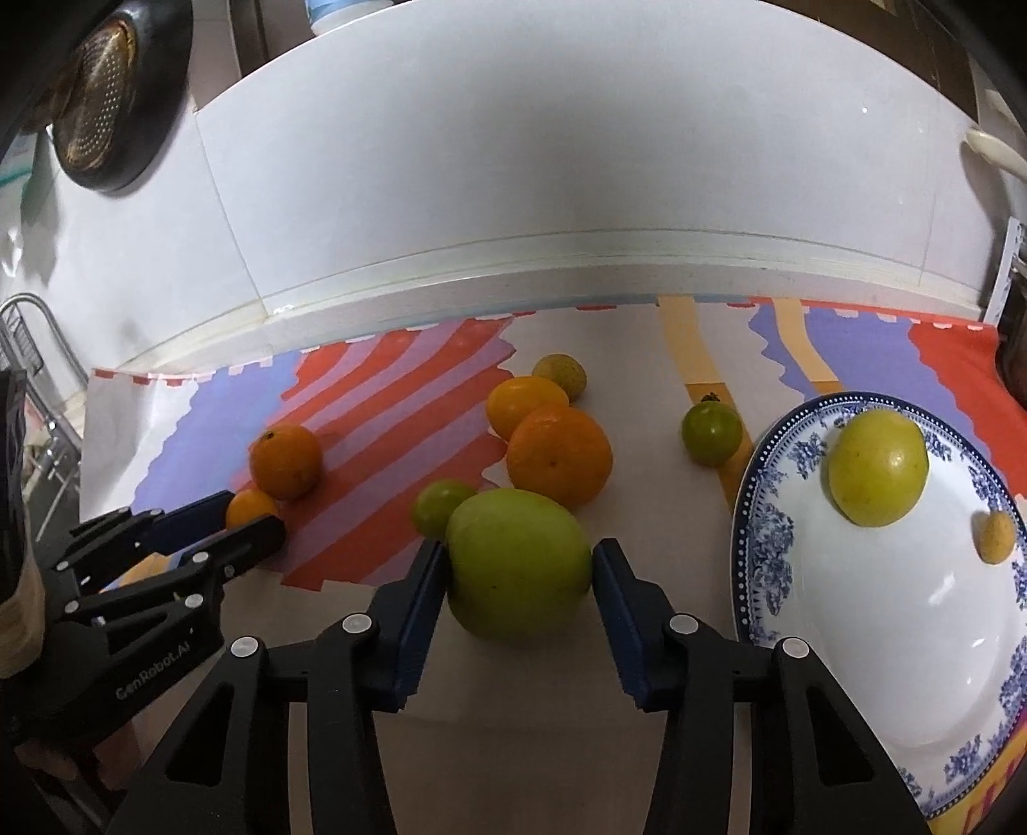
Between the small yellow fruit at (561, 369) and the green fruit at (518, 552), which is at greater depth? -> The small yellow fruit
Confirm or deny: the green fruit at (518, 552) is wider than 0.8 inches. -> Yes
